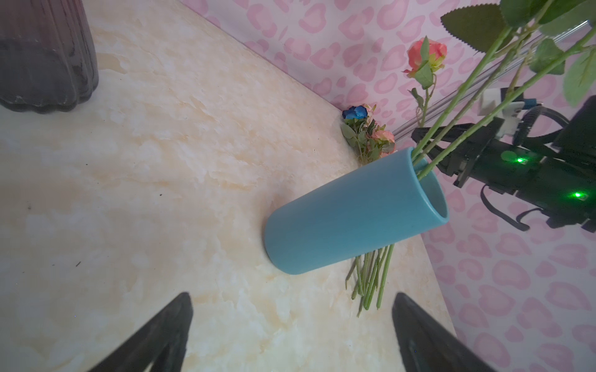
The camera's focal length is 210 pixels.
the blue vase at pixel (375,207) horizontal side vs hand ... right
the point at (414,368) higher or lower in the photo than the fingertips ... lower
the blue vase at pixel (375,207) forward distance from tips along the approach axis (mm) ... 100
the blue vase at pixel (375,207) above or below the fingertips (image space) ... above
